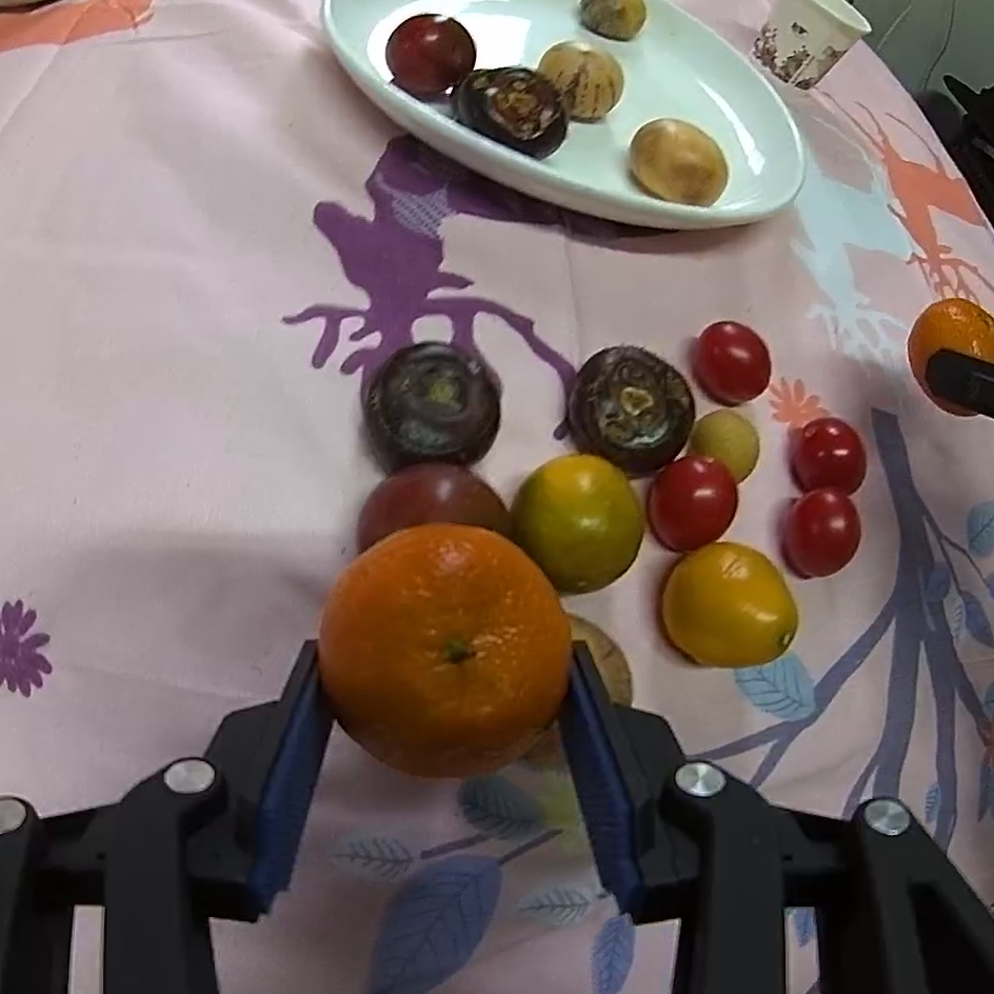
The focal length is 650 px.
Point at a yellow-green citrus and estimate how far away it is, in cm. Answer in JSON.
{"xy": [577, 520], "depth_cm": 16.8}
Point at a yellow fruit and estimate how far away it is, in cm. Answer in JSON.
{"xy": [728, 602], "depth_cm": 17.1}
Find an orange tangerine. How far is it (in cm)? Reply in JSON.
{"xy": [443, 650], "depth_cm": 9.6}
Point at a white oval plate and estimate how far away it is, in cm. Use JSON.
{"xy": [759, 107], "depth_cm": 29.5}
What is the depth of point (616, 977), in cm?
14.8
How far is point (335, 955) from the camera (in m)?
0.14
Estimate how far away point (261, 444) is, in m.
0.19
